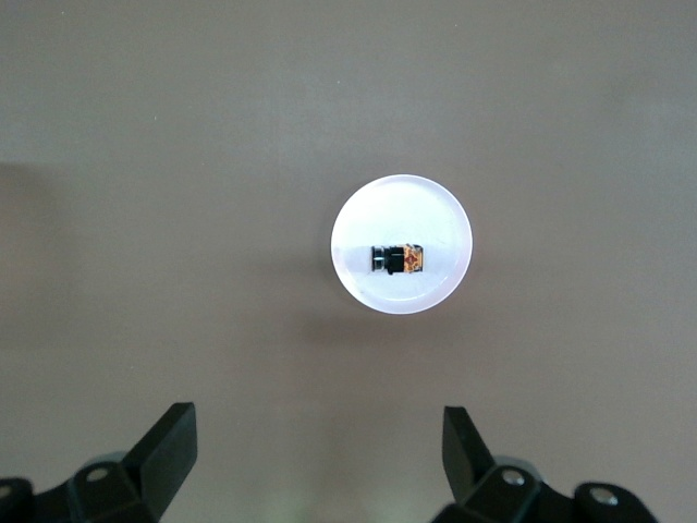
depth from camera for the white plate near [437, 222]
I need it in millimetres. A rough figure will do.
About 567 mm.

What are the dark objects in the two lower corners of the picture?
They are the black fingers of a gripper.

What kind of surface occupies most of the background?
A plain, smooth greyish-brown surface.

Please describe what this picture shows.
A small black and orange cylindrical object rests on a round white plate, with two dark gripper fingers visible at the bottom edge of the picture.

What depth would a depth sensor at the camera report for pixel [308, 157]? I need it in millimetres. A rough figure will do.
About 551 mm.

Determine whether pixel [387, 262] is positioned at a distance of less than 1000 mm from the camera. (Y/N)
Y.

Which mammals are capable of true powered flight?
Bats.

